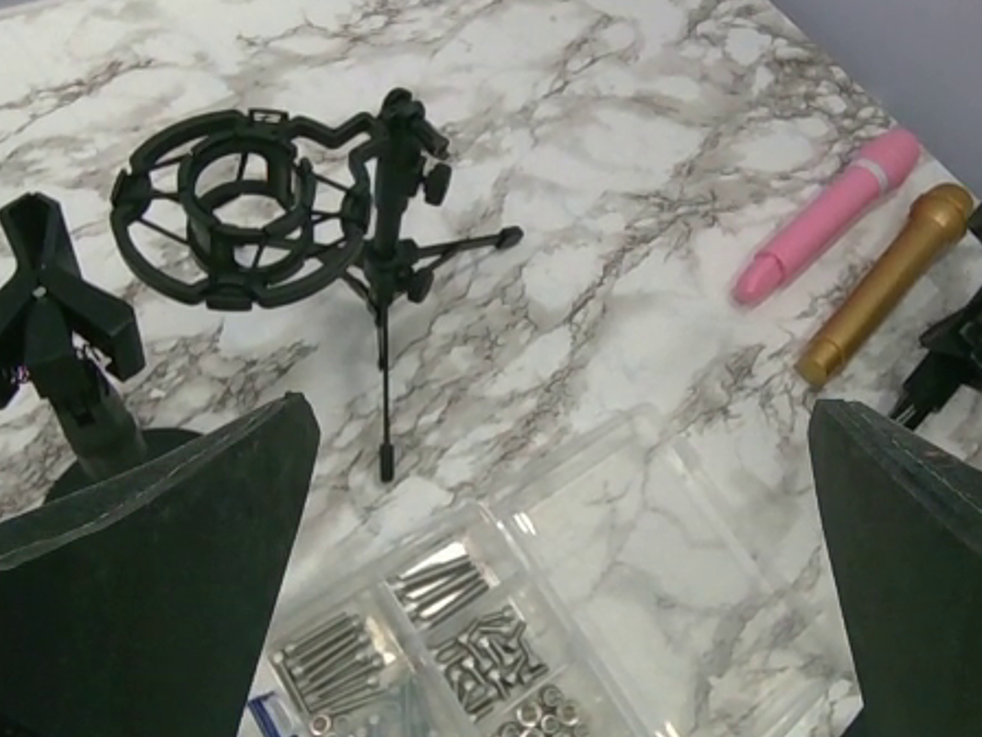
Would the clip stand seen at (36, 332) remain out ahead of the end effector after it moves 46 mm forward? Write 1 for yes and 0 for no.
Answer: 1
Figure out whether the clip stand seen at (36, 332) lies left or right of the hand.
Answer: left
